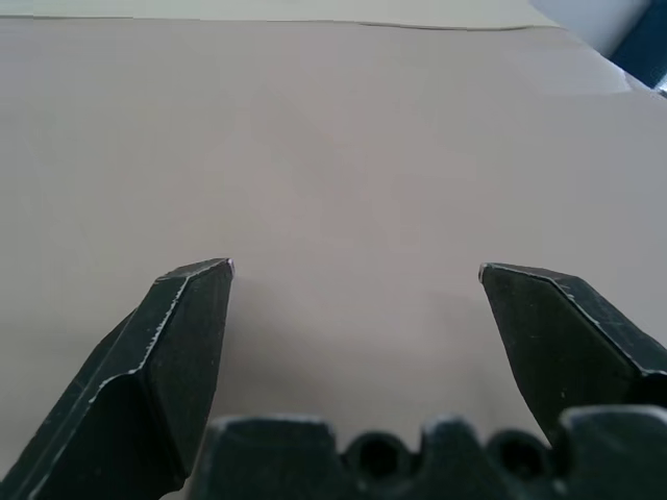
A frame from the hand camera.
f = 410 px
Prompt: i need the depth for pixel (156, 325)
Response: About 63 millimetres

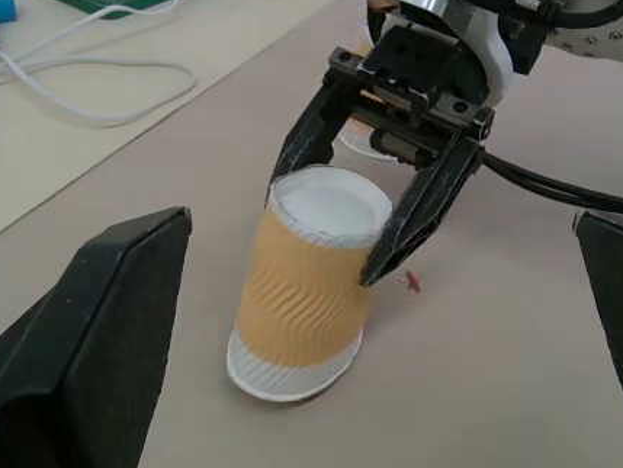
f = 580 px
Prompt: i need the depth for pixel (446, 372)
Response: About 293 millimetres

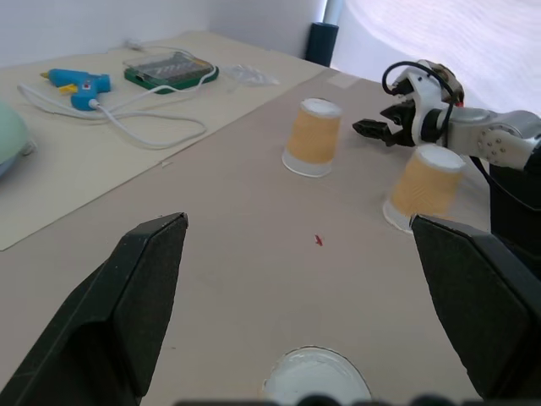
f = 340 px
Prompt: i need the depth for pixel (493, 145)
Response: About 410 millimetres

